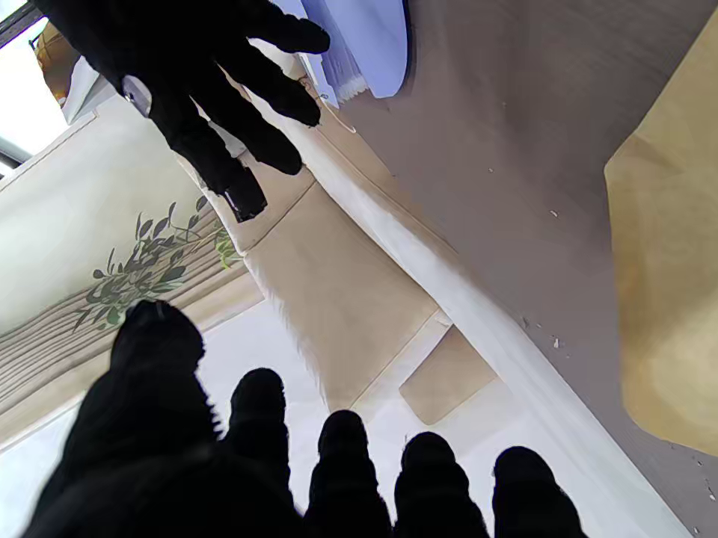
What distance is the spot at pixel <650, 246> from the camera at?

164mm

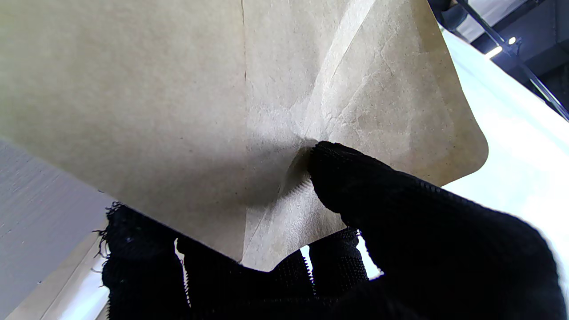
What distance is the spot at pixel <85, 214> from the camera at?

342mm

